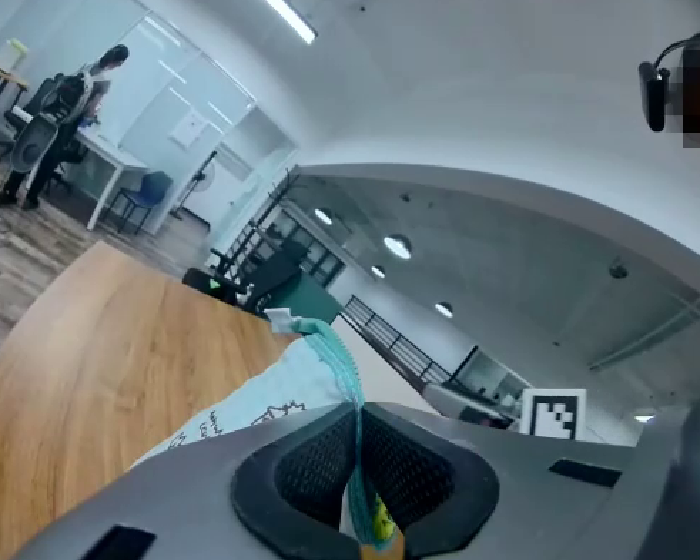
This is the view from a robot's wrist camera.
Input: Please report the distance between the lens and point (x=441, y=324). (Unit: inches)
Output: About 261.4 in.
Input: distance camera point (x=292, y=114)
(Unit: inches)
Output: About 114.7 in.
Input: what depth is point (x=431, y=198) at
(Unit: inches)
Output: About 147.7 in.
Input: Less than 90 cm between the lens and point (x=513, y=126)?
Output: No.
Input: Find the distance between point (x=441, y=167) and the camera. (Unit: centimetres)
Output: About 139.1 cm.
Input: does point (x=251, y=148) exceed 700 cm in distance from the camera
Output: No.
